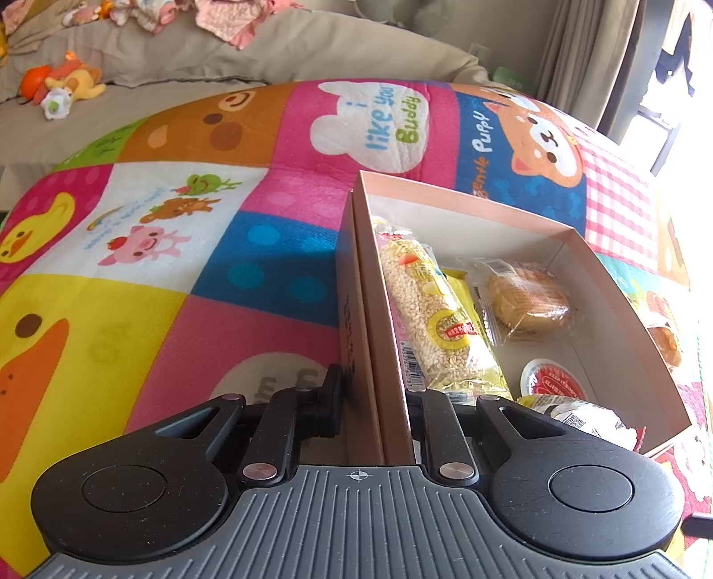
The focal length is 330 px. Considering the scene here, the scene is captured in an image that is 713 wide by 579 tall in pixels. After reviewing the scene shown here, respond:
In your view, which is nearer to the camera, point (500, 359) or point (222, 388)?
point (222, 388)

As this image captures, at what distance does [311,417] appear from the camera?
87mm

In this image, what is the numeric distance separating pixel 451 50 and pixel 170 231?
994mm

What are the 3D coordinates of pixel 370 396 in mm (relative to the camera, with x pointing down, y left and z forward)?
(32, -4, 101)

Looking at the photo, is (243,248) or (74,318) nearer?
(74,318)

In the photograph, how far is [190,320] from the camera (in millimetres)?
171

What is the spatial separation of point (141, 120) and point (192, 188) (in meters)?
0.179

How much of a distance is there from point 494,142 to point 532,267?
196mm

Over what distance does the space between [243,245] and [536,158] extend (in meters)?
0.361

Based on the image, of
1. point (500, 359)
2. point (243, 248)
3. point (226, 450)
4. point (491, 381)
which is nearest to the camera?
point (226, 450)

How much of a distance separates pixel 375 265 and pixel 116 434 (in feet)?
0.463

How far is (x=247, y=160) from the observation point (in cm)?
31.7

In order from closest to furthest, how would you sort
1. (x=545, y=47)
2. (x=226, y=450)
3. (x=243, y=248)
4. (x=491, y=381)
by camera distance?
(x=226, y=450) < (x=491, y=381) < (x=243, y=248) < (x=545, y=47)

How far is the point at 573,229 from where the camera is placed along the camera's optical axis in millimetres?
238

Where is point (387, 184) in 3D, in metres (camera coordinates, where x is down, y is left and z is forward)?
(-0.070, -0.019, 0.205)

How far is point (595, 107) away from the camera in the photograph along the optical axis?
60.2cm

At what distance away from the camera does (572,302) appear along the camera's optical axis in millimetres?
220

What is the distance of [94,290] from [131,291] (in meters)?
0.031

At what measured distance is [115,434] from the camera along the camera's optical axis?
0.373 ft

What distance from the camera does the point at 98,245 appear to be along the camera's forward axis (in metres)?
0.205

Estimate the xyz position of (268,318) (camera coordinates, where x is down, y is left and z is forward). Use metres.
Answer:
(0.014, 0.051, 0.186)

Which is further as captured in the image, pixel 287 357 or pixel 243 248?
pixel 243 248

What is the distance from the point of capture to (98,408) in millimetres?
119
